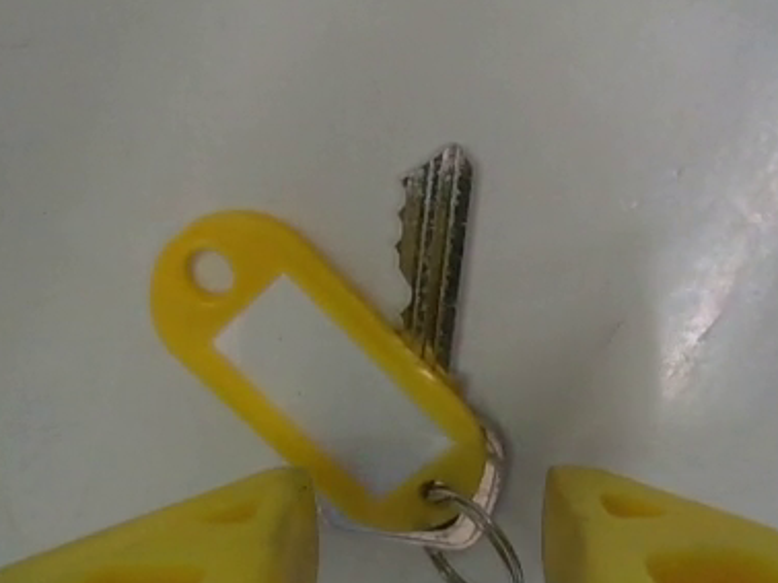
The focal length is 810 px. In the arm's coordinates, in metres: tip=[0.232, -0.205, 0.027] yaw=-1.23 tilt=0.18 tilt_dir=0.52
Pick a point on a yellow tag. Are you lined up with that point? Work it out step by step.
Yellow tag: at (274, 330)
Going straight down, the gripper lands at: (430, 465)
Gap right in the picture ≈ -0.018 m
Gap up in the picture ≈ 0.017 m
Picture right, in the arm's axes = (cos(yaw), sin(yaw)) = (cos(-1.23), sin(-1.23)) = (0.334, -0.942)
Picture up, in the arm's axes = (-sin(yaw), cos(yaw)) = (0.942, 0.334)
Move = gap right × picture right + gap up × picture up = -0.018 × (0.334, -0.942) + 0.017 × (0.942, 0.334) = (0.010, 0.023) m
New position = tip + move = (0.232, -0.205) + (0.010, 0.023) = (0.242, -0.182) m
Distance to move = √(0.010² + 0.023²) = 0.025 m
Lined up (within 0.02 m)? 0.025 ≥ 0.02, so no
